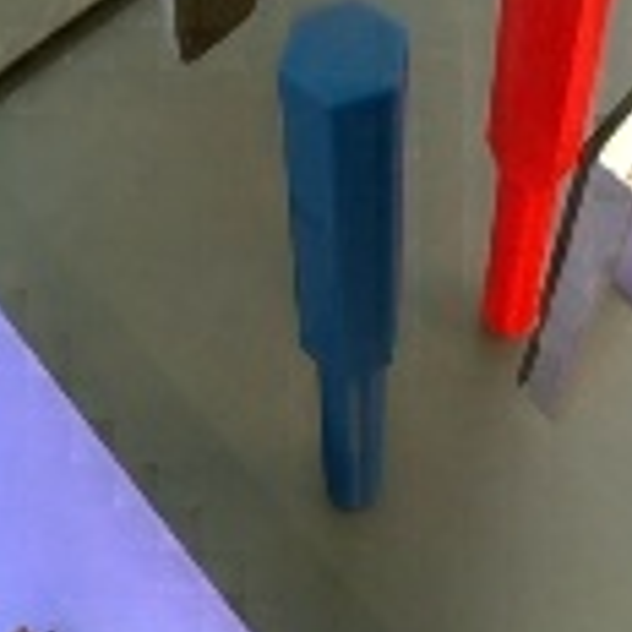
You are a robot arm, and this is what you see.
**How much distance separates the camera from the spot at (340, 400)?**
186 millimeters.

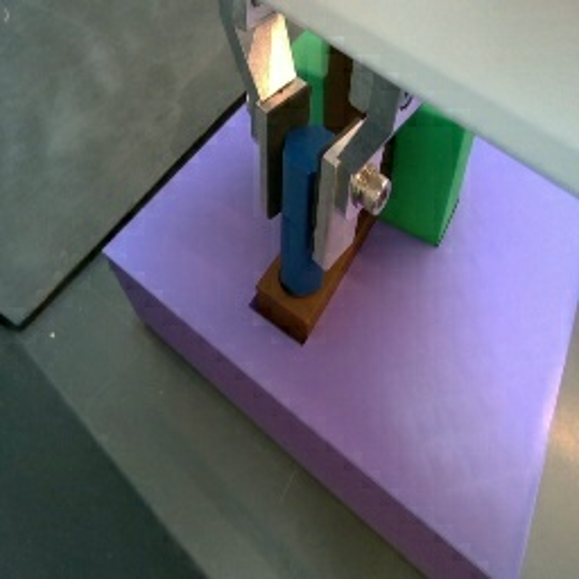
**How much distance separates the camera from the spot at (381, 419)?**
145 millimeters.

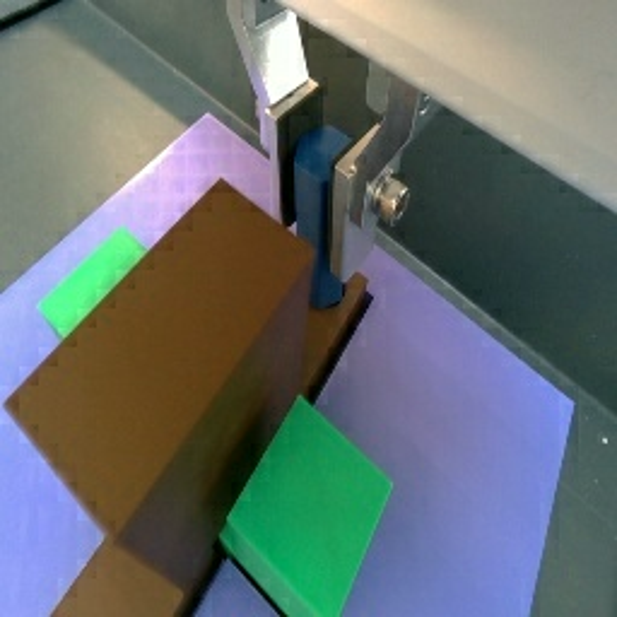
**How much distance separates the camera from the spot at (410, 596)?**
134 millimeters.

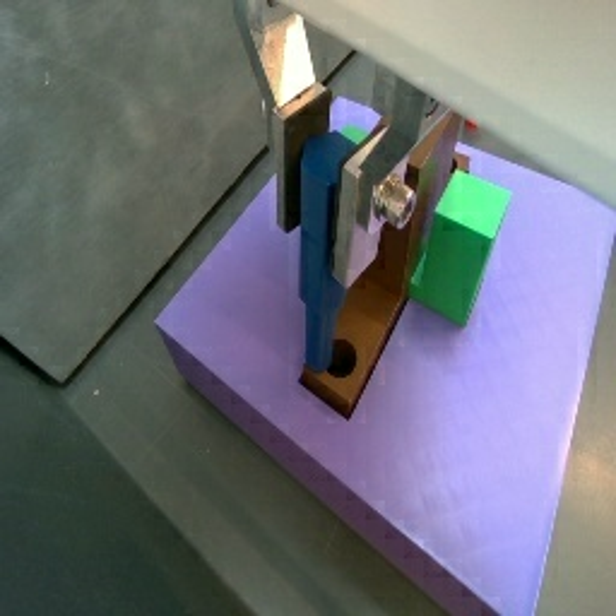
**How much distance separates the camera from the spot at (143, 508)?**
226 millimeters.

